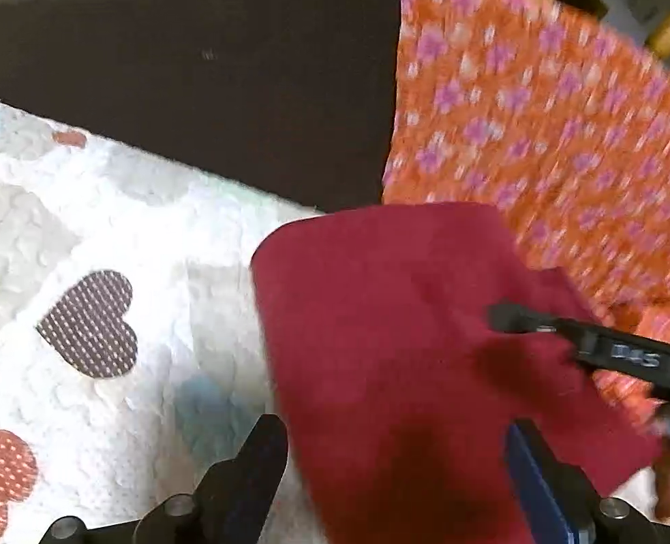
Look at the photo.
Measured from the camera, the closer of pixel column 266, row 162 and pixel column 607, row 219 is pixel column 266, row 162.
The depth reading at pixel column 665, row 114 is forty-one centimetres.
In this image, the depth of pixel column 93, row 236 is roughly thirty centimetres.
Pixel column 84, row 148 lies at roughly thirty-five centimetres from the camera.
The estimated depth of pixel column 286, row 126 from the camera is forty-two centimetres.
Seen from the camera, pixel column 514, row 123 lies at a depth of forty-two centimetres.
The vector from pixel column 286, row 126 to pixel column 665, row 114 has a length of forty-nine centimetres.
